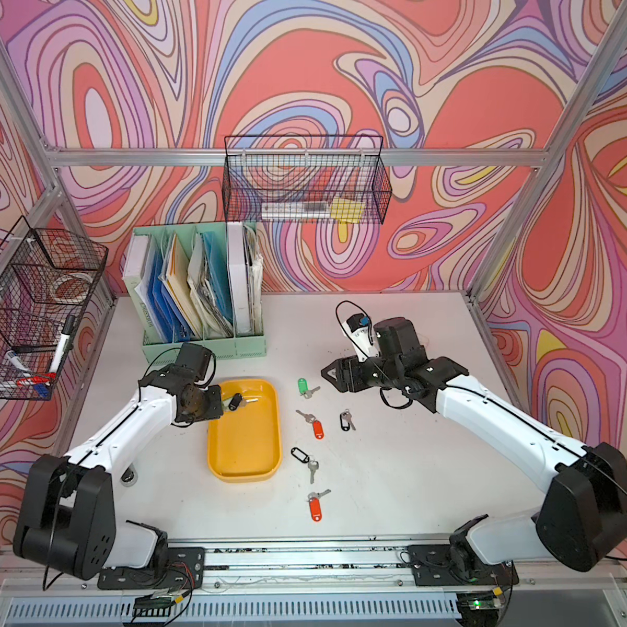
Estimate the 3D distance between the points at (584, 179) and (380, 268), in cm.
52.6
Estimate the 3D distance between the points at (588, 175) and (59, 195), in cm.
121.5
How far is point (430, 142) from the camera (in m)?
0.917
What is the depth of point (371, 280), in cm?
123.7
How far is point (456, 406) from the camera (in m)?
0.551
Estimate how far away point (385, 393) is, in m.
0.737
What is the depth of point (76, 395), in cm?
105.8
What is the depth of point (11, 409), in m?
0.823
